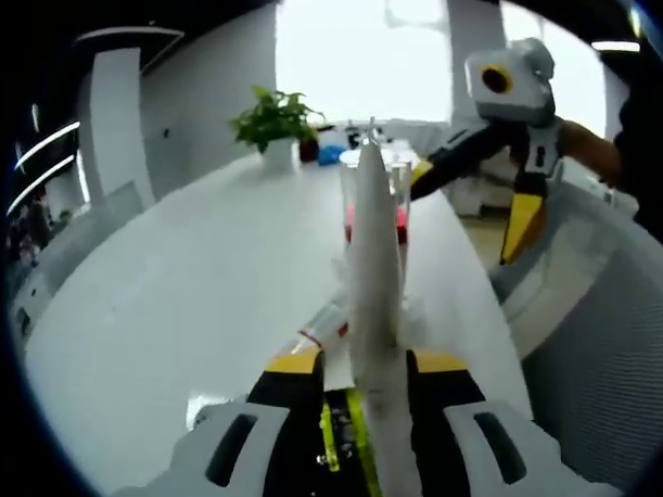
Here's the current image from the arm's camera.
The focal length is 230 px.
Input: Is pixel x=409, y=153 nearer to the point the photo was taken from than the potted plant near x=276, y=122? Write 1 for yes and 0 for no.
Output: 0
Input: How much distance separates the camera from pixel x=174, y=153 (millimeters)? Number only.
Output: 2228
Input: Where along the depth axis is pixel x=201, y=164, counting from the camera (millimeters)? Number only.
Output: 2344
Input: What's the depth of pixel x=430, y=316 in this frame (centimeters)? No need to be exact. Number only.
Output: 22
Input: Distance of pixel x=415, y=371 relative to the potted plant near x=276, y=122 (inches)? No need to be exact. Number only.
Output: 35
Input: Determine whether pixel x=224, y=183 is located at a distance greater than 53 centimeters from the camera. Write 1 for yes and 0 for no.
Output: 1
